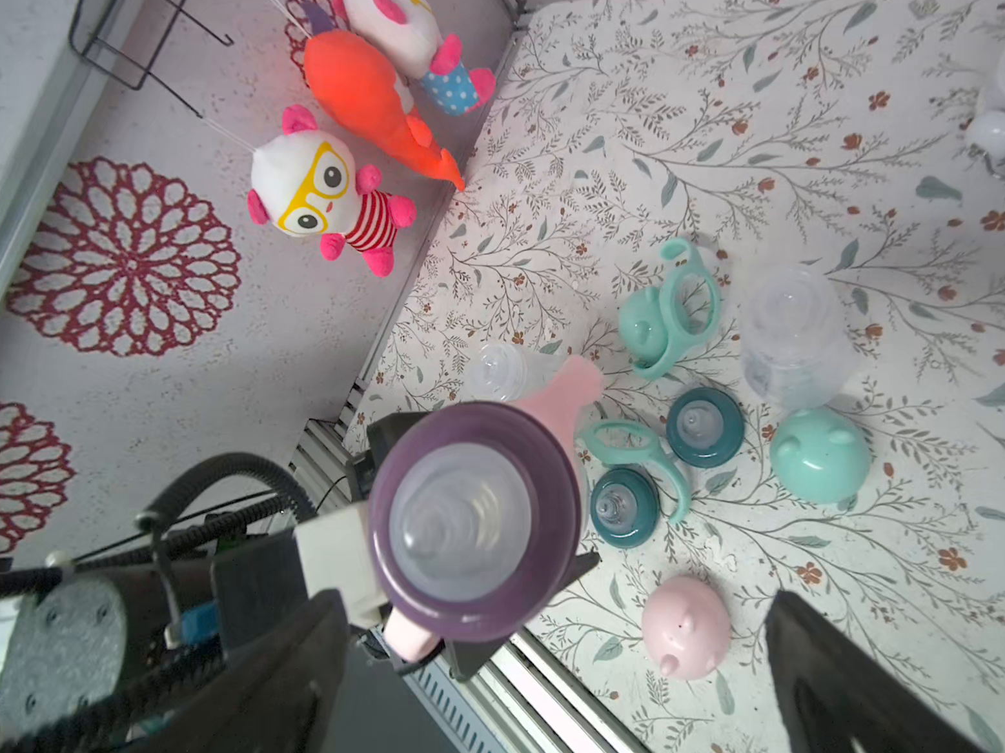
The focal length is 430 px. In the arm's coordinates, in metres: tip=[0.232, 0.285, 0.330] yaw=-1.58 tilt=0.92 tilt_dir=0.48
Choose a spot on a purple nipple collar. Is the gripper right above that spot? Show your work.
Purple nipple collar: pixel (472, 522)
Spot straight below the gripper: (763, 553)
Error right in the image ≈ -0.026 m
Error up in the image ≈ 0.019 m
Image right, in the arm's axes = (cos(yaw), sin(yaw)) = (cos(-1.58), sin(-1.58)) = (-0.009, -1.000)
Image up, in the arm's axes = (-sin(yaw), cos(yaw)) = (1.000, -0.009)
Move = error right · image right + error up · image up = -0.026 · (-0.009, -1.000) + 0.019 · (1.000, -0.009) = (0.019, 0.026) m
New position = tip + move = (0.232, 0.285) + (0.019, 0.026) = (0.251, 0.311) m
Length of the move = √(0.019² + 0.026²) = 0.032 m
Lined up (within 0.02 m)? 0.032 ≥ 0.02, so no
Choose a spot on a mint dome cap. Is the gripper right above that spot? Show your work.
Mint dome cap: pixel (817, 455)
Spot straight below the gripper: (763, 553)
Error right in the image ≈ 0.050 m
Error up in the image ≈ 0.064 m
Image right, in the arm's axes = (cos(yaw), sin(yaw)) = (cos(-1.58), sin(-1.58)) = (-0.009, -1.000)
Image up, in the arm's axes = (-sin(yaw), cos(yaw)) = (1.000, -0.009)
Move = error right · image right + error up · image up = 0.050 · (-0.009, -1.000) + 0.064 · (1.000, -0.009) = (0.064, -0.051) m
New position = tip + move = (0.232, 0.285) + (0.064, -0.051) = (0.296, 0.234) m
Length of the move = √(0.064² + (-0.051)²) = 0.082 m
Lined up (within 0.02 m)? 0.082 ≥ 0.02, so no
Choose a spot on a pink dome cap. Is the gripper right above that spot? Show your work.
Pink dome cap: pixel (685, 626)
Spot straight below the gripper: (763, 553)
Error right in the image ≈ -0.052 m
Error up in the image ≈ -0.047 m
Image right, in the arm's axes = (cos(yaw), sin(yaw)) = (cos(-1.58), sin(-1.58)) = (-0.009, -1.000)
Image up, in the arm's axes = (-sin(yaw), cos(yaw)) = (1.000, -0.009)
Move = error right · image right + error up · image up = -0.052 · (-0.009, -1.000) + (-0.047) · (1.000, -0.009) = (-0.047, 0.052) m
New position = tip + move = (0.232, 0.285) + (-0.047, 0.052) = (0.185, 0.337) m
Length of the move = √((-0.047)² + 0.052²) = 0.070 m
Lined up (within 0.02 m)? 0.070 ≥ 0.02, so no
